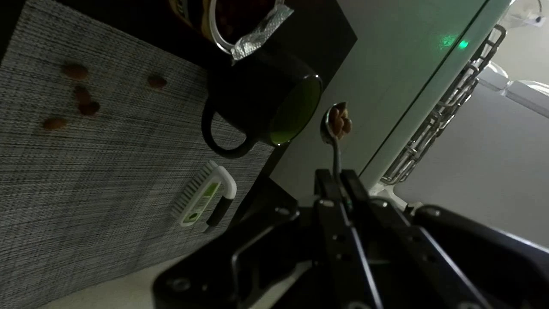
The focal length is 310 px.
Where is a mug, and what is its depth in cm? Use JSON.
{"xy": [266, 90], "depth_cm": 29.7}
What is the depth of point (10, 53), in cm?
20.5
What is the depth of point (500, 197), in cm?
103.3
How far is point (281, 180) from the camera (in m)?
0.759
